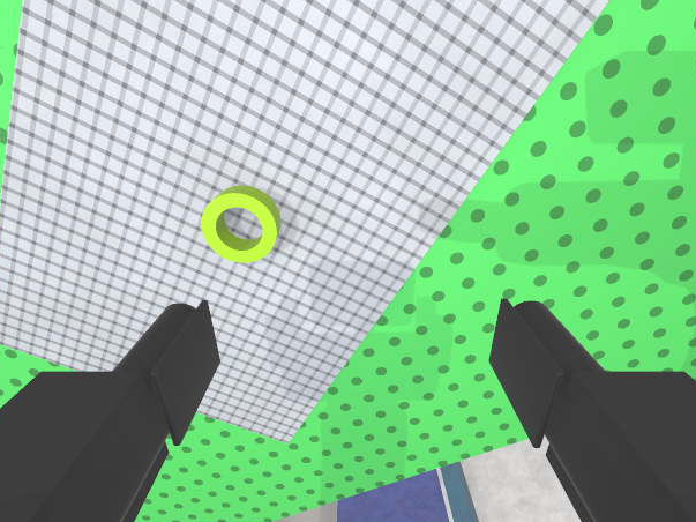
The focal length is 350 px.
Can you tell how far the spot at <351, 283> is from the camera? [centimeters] 28 centimeters.
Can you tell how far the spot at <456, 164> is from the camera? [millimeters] 241 millimeters.
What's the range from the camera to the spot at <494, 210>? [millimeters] 259 millimeters.
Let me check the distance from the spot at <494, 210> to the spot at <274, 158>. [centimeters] 16 centimeters.
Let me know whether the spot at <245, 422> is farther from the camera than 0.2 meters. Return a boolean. True
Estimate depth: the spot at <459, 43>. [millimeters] 209 millimeters.
